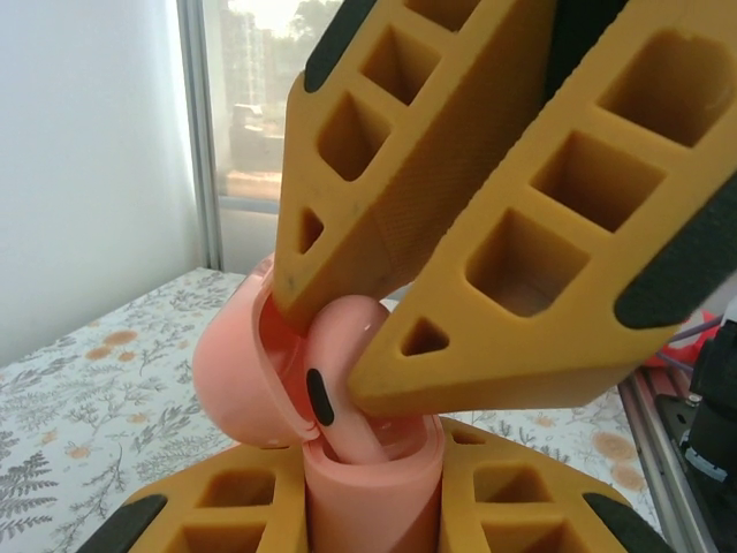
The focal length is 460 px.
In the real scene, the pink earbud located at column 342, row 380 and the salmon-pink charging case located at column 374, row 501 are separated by 17 mm, point to point.
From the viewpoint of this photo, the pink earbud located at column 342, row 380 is 64 mm away.
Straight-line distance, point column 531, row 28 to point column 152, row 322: 687 mm.
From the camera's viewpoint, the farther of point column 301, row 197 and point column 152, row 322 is point column 152, row 322.
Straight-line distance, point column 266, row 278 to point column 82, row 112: 706 mm.
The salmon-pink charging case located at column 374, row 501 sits 61 mm from the camera.
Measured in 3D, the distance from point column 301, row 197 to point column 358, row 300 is 18 mm.
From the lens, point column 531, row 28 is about 63 mm away.
